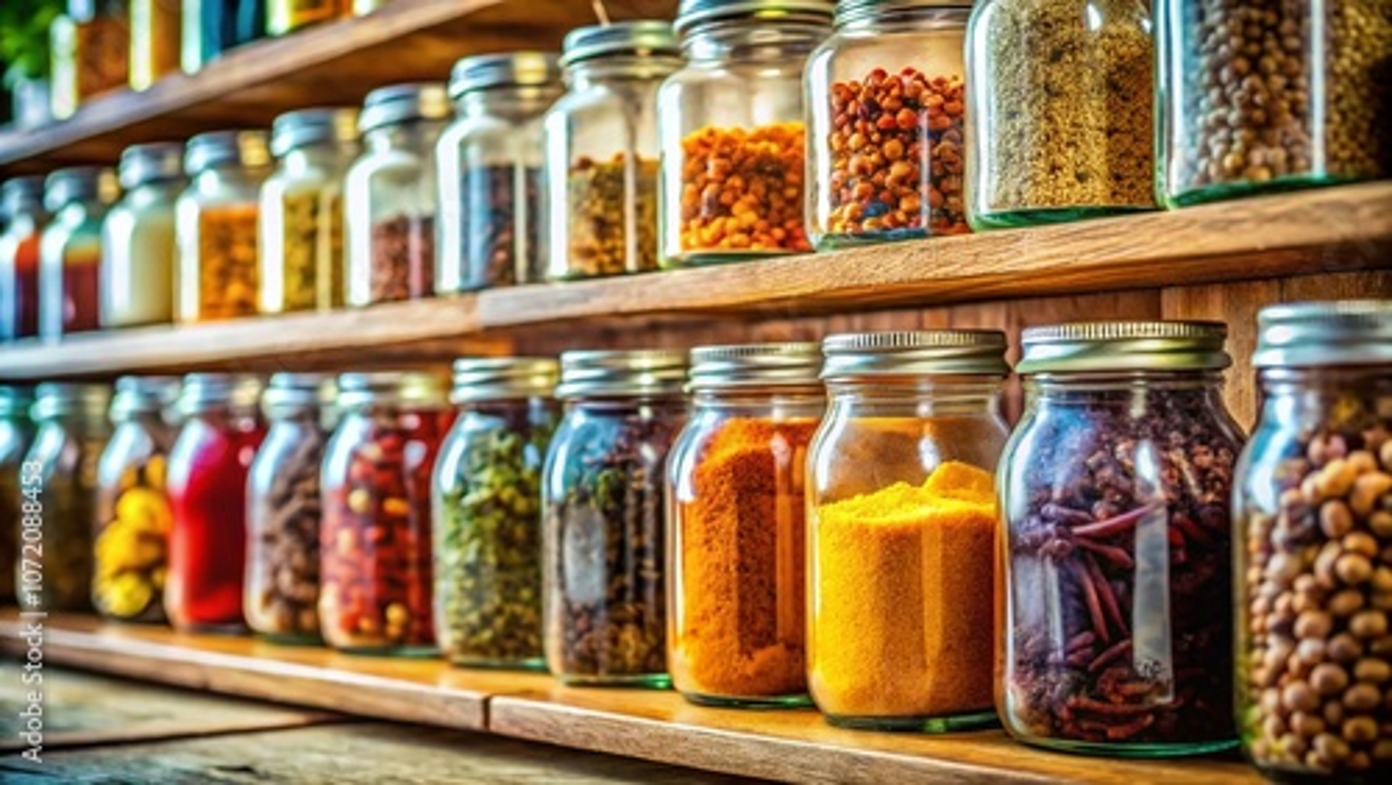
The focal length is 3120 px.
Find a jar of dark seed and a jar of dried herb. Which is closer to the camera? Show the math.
Jar of dark seed: pixel (1120, 541), depth ≈ 98.5 cm
Jar of dried herb: pixel (741, 524), depth ≈ 111.3 cm
Comparison: 98.5 < 111.3
Closer: jar of dark seed
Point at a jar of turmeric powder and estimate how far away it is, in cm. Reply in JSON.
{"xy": [906, 530], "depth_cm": 104.0}
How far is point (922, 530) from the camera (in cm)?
104.2
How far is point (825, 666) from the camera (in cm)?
106.4
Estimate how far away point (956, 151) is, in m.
1.066
